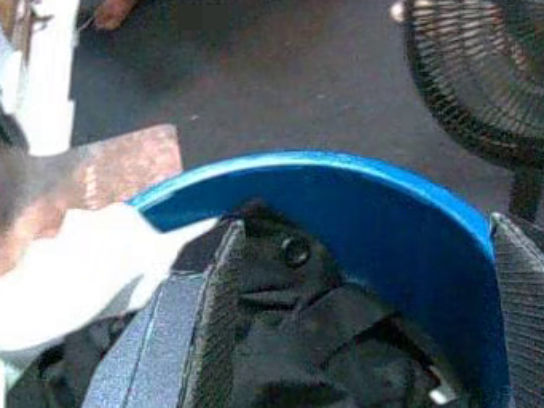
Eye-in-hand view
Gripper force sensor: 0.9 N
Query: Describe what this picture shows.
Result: A round blue container holding black fabric-like items sits on a dark floor, with white material at the left, a black fan at the upper right and gripper jaws at the bottom.
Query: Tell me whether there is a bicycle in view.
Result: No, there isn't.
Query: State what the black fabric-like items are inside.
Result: They are in the round blue container.
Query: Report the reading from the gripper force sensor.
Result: The gripper force sensor reads 0.9 N.
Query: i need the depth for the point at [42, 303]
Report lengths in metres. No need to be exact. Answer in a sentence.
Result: The camera is separated from the point at [42, 303] by 0.36 meters.
